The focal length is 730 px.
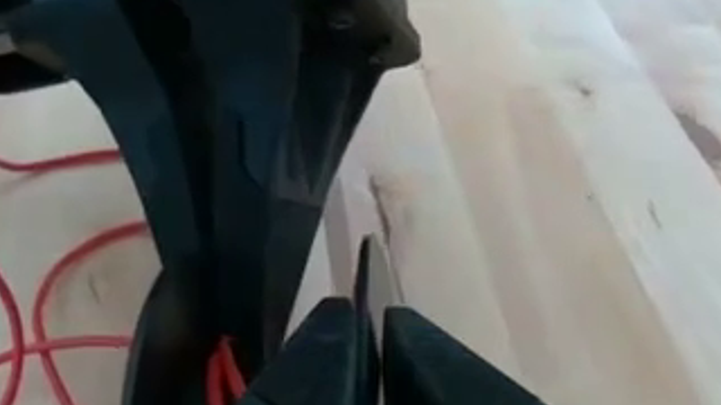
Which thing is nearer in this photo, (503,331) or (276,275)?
(276,275)

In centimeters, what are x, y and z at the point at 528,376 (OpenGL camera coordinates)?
(4.2, -4.4, -18.6)

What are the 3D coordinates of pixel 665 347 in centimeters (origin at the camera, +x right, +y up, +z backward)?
(8.0, -3.8, -19.8)

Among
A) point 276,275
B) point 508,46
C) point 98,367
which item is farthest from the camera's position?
point 508,46

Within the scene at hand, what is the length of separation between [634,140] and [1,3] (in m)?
0.200

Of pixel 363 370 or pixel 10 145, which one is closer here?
pixel 363 370

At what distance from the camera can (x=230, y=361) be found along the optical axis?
13.1 cm

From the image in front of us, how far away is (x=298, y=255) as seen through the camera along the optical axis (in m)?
0.144

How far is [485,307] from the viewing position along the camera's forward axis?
7.84 inches

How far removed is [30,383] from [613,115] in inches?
8.12

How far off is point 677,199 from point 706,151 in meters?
0.029

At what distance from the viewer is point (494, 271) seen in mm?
208

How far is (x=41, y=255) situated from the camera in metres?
0.192

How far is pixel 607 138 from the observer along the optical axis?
25.5cm

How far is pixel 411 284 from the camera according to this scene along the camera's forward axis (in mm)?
201

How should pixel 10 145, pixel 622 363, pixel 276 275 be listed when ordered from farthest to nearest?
pixel 10 145 > pixel 622 363 > pixel 276 275

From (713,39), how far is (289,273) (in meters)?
0.241

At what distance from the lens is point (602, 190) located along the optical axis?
0.778ft

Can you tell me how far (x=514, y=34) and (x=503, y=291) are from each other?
0.128m

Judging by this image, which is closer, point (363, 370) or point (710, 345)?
point (363, 370)

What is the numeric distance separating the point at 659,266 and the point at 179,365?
0.150 m

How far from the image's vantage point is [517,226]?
0.222m

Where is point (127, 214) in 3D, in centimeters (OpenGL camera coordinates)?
(-6.8, -0.4, -20.6)
